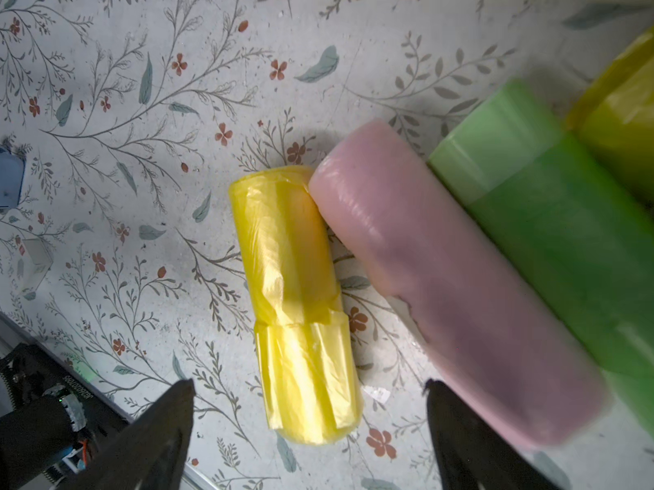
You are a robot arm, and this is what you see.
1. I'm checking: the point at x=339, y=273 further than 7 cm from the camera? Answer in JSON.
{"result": true}
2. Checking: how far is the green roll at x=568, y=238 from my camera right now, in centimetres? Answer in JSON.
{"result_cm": 10.5}
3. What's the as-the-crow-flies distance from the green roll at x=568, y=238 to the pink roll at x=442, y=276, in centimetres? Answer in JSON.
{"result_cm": 4.4}
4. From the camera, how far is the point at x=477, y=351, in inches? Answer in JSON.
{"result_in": 4.5}
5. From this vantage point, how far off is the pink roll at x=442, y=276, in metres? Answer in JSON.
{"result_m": 0.115}
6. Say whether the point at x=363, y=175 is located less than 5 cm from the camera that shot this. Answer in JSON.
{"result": false}
